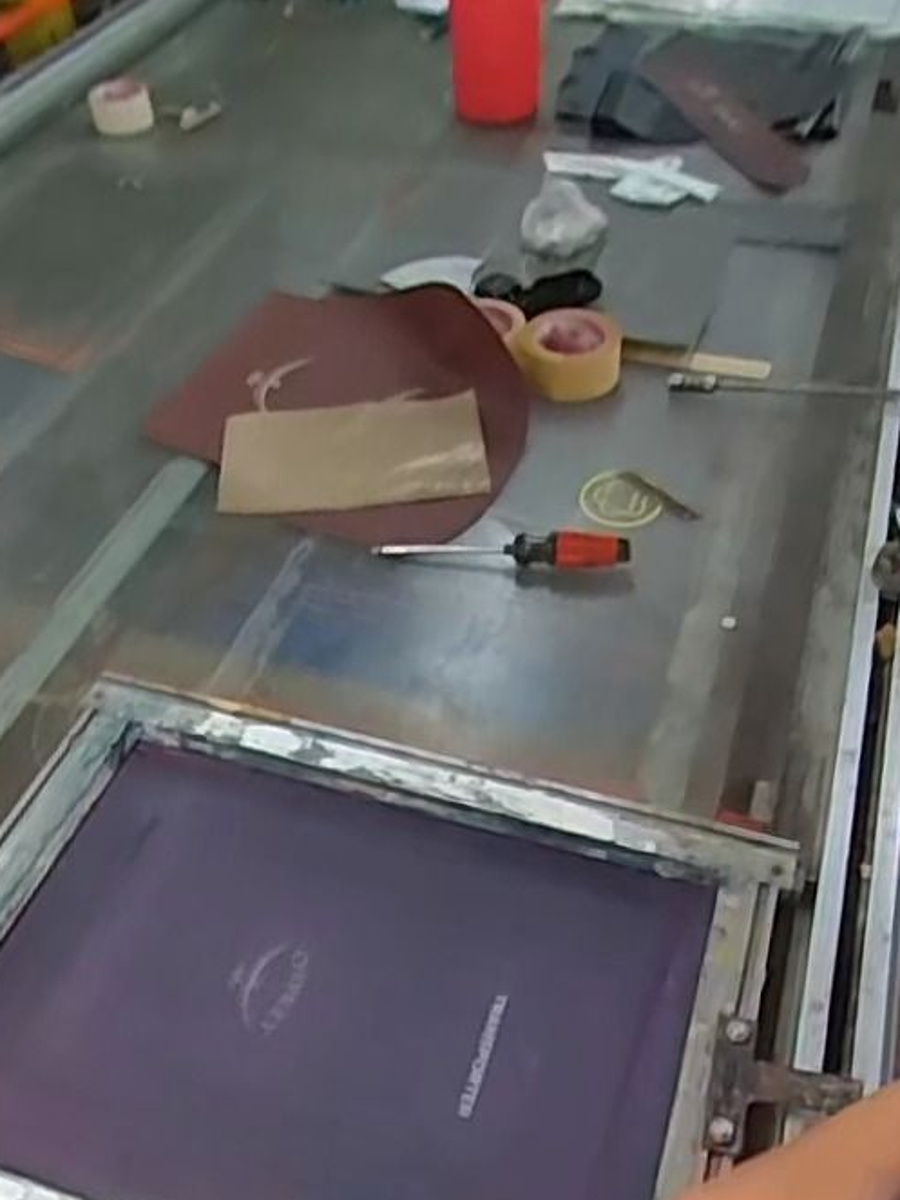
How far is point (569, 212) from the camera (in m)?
1.36
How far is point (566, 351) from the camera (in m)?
1.15
